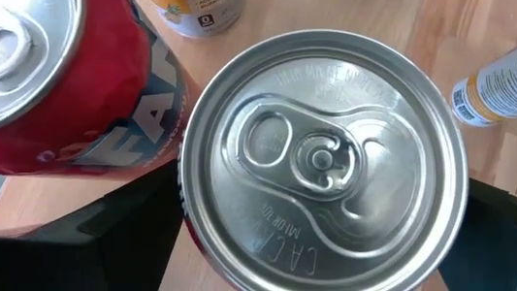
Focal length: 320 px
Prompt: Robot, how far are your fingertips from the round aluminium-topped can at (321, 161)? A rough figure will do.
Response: 4 cm

